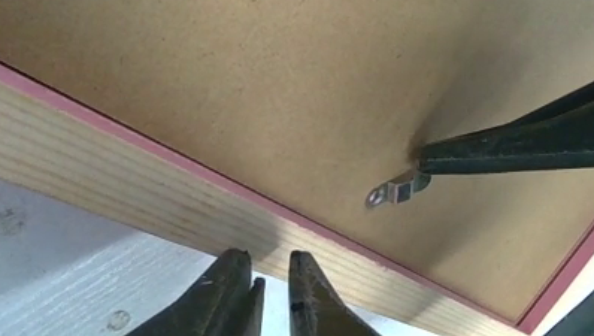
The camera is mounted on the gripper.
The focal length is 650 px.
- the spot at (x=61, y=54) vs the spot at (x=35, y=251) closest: the spot at (x=61, y=54)
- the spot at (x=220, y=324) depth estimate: 3.8 inches
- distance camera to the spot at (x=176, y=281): 6.7 inches
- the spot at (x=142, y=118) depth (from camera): 5.0 inches
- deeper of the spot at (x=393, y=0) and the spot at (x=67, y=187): the spot at (x=393, y=0)
